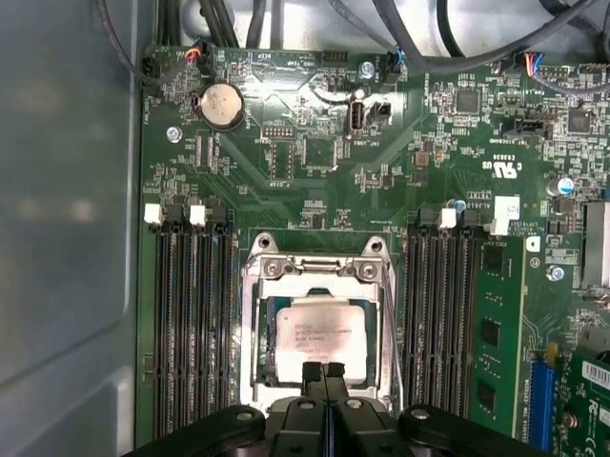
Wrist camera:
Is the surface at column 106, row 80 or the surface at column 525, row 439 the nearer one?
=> surface at column 106, row 80
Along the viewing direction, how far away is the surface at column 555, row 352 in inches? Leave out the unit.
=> 7.1
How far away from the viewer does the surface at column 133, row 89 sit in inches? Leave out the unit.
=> 7.1
